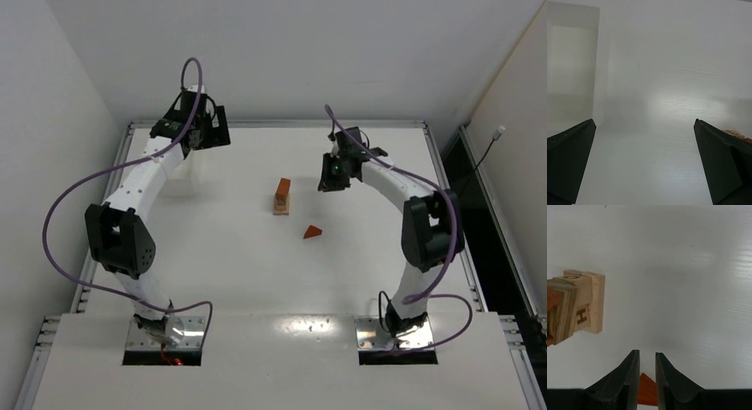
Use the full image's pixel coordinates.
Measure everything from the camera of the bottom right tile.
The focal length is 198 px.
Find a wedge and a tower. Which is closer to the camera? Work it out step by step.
Wedge: pixel (647, 389), depth ≈ 24.9 cm
Tower: pixel (560, 310), depth ≈ 19.0 cm
Comparison: 19.0 < 24.9
Answer: tower
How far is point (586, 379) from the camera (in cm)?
30.9
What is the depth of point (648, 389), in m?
0.250
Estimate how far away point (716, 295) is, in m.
0.205
